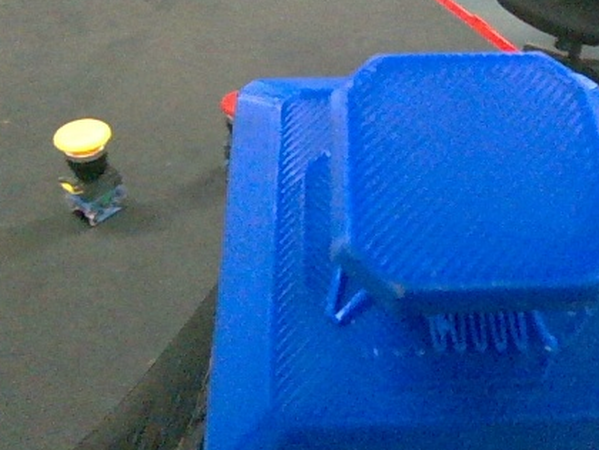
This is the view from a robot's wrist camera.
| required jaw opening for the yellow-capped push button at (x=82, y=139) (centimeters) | 4.0 |
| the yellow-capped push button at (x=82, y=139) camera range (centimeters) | 42.7 |
